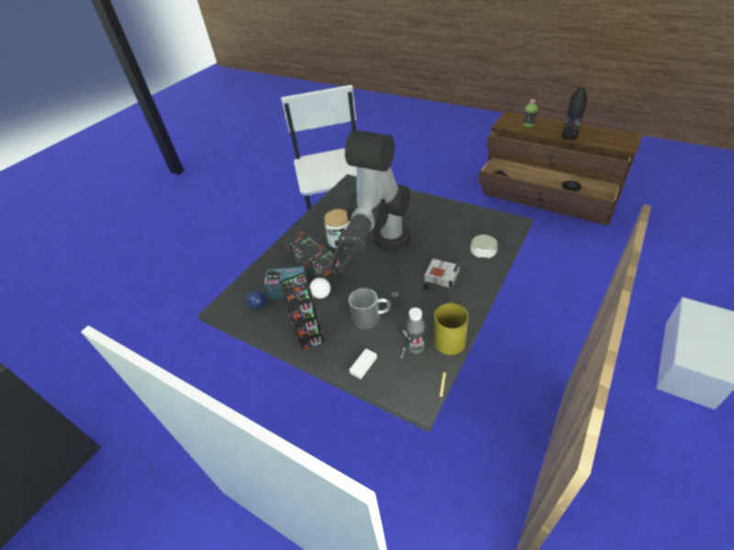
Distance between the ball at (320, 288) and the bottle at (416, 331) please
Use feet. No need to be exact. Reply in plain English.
The Euclidean distance from the ball at (320, 288) to the bottle at (416, 331) measures 1 foot.
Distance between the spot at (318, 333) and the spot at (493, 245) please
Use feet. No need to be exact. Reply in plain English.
The Euclidean distance from the spot at (318, 333) to the spot at (493, 245) measures 2 feet.
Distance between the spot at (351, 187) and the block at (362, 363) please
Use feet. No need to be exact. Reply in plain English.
The Euclidean distance from the spot at (351, 187) to the block at (362, 363) measures 3 feet.
